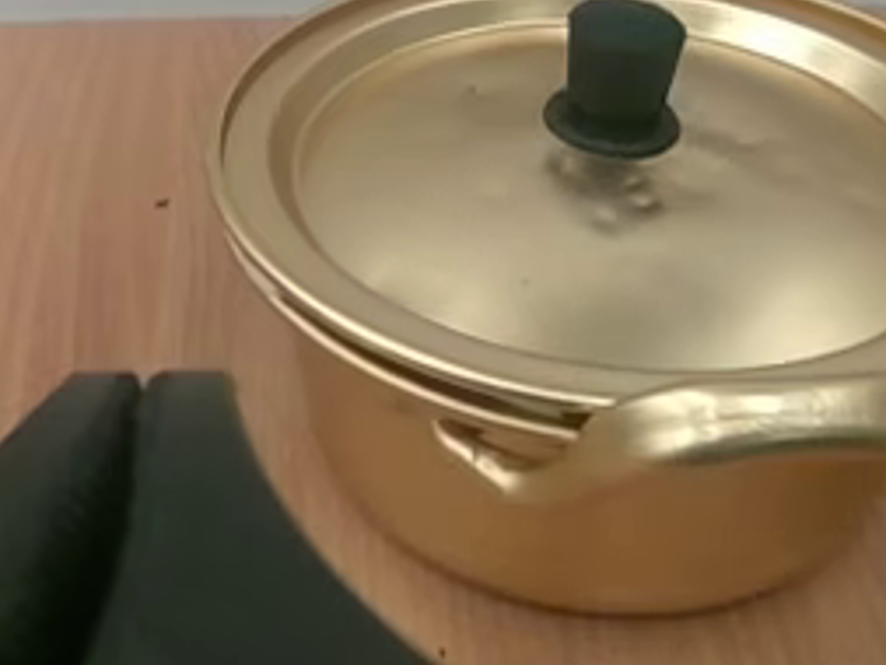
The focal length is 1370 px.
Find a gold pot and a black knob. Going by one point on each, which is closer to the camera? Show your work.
Gold pot: at (632, 477), depth ≈ 20.7 cm
Black knob: at (625, 68), depth ≈ 27.2 cm
Comparison: 20.7 < 27.2
Closer: gold pot
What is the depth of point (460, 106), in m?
0.303
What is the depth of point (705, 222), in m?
0.263
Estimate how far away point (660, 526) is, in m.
0.244
